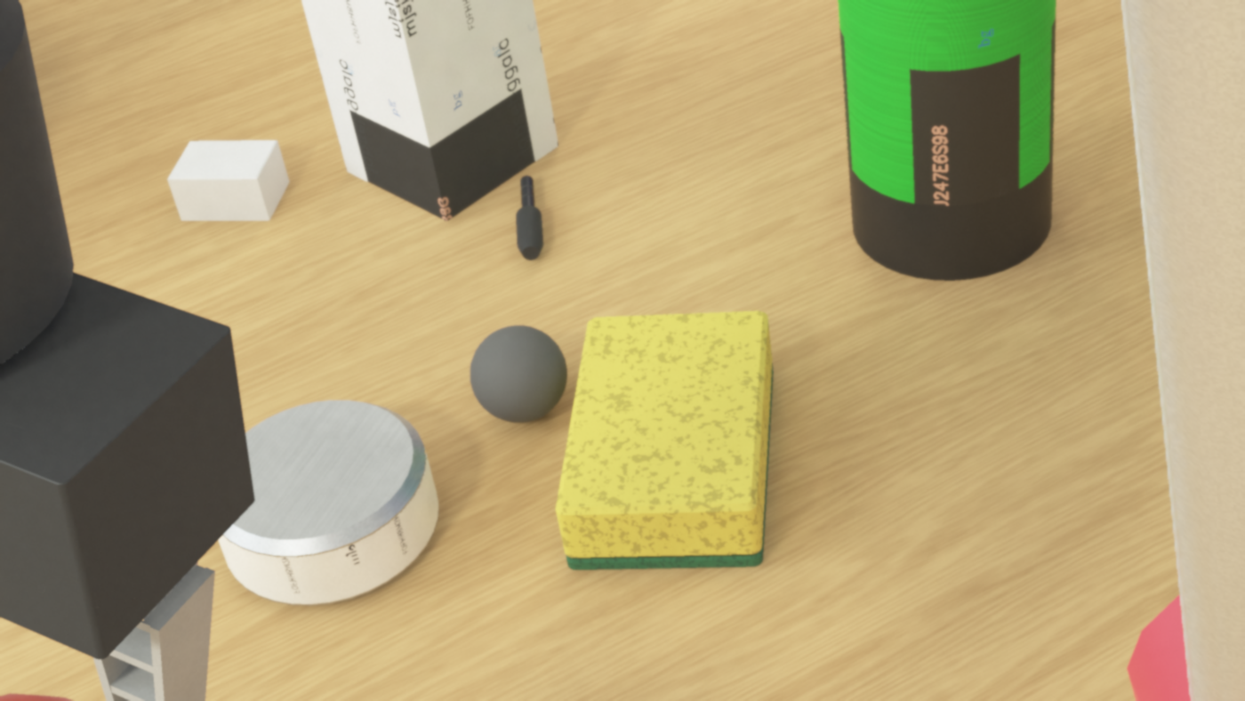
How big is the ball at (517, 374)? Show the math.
Real span ~ 3.9 cm
Edges: (496, 417), (540, 330)
Span in pixels = sqrt((540 - 496)**2 + (417 - 330)**2) = 97 px
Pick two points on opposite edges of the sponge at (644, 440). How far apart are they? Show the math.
Real span ~ 7.6 cm
Edges: (567, 440), (769, 440)
Span in pixels = 769 - 567 = 202 px
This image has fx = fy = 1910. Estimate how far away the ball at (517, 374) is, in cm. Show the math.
Distance = focal length * real span / span in pixels = 1910 * 3.9 / 97 = 76.8 cm
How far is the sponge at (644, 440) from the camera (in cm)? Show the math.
Distance = focal length * real span / span in pixels = 1910 * 7.6 / 202 = 71.9 cm
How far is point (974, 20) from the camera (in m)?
0.740
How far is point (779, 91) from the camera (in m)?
0.953
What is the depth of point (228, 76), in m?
1.035
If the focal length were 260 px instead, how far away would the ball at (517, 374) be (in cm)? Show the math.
Distance = focal length * real span / span in pixels = 260 * 3.9 / 97 = 10.5 cm
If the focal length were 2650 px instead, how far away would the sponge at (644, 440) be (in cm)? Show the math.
Distance = focal length * real span / span in pixels = 2650 * 7.6 / 202 = 99.7 cm
